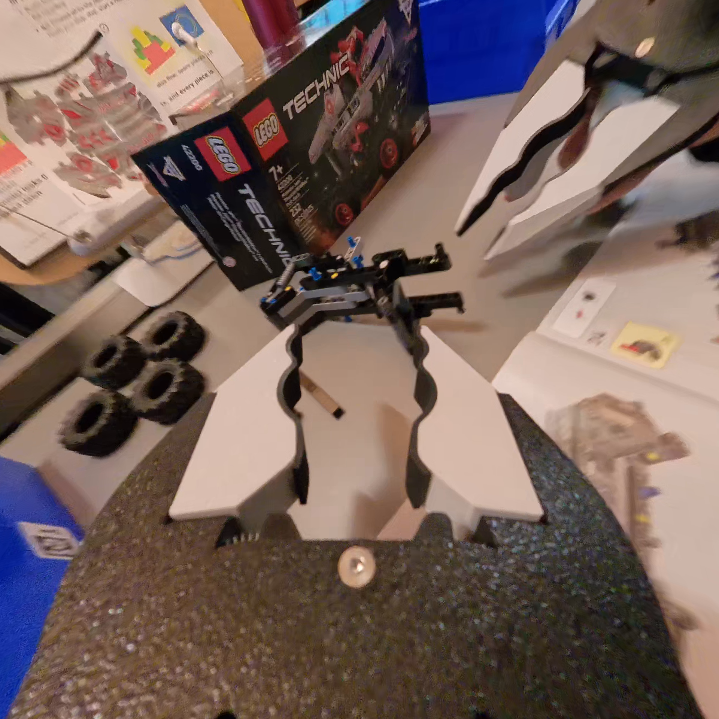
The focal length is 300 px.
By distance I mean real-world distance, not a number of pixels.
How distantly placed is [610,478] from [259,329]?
0.900ft

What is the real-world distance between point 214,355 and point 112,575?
25.9cm

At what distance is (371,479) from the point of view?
0.607ft

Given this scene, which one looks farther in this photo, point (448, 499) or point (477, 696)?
point (448, 499)

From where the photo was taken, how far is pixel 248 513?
0.063 meters

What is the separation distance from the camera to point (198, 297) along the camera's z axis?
35.4 cm

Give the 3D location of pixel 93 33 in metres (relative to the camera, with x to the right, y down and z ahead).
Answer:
(-0.220, -0.269, 0.249)

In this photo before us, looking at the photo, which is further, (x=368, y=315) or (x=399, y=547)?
(x=368, y=315)

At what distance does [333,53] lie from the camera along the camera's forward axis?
0.825 feet

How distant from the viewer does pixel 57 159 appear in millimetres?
253

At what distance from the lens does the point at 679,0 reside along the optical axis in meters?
0.143

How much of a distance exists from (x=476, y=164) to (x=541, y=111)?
169 millimetres

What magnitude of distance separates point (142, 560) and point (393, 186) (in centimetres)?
39.4

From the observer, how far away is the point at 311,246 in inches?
12.06

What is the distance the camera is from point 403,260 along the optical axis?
0.184m

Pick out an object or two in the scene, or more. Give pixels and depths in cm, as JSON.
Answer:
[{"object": "tyres", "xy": [177, 400], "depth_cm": 24.5}, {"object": "instruction booklet", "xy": [607, 439], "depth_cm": 14.4}, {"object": "chassis", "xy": [361, 288], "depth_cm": 22.0}]

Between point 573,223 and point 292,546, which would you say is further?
point 573,223

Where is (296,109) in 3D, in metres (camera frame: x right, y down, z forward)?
(-0.051, -0.202, 0.243)
